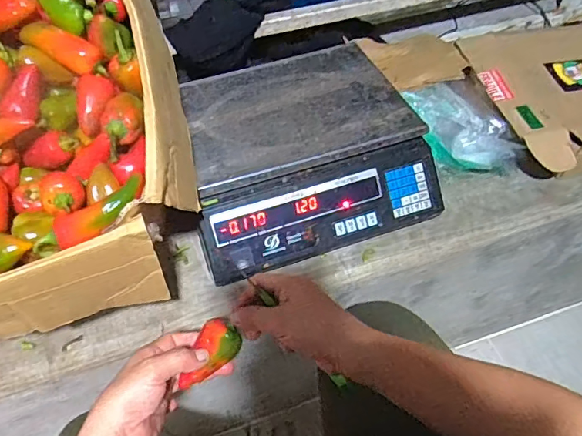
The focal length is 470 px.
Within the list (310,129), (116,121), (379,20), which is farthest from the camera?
(379,20)

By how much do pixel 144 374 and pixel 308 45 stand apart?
2.216 feet

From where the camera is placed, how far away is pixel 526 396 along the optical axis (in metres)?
0.334

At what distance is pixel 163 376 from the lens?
0.383 m

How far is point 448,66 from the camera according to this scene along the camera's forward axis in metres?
0.835

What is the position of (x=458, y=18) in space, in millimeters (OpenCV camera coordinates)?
(350, -426, 1030)

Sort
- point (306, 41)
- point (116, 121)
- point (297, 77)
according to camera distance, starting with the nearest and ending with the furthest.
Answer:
1. point (116, 121)
2. point (297, 77)
3. point (306, 41)

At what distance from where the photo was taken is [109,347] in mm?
558

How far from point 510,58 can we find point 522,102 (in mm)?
109

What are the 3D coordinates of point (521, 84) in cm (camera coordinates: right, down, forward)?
(37.8, -22.3, 81.4)

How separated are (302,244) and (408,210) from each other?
0.530 ft

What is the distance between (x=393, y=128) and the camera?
65.4 centimetres

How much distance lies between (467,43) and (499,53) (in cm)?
6.0

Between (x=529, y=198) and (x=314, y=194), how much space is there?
36.7cm

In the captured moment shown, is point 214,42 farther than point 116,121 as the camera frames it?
Yes

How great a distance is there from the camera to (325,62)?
29.41 inches

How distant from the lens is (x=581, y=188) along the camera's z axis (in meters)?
0.767

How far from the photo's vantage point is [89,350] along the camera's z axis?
0.554 metres

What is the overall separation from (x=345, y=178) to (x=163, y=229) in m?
0.269

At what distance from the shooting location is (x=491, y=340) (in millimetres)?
1090

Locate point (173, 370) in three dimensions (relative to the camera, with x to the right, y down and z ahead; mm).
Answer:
(-101, 128, 387)

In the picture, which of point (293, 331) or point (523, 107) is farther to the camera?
point (523, 107)

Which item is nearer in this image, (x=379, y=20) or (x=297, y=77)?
(x=297, y=77)
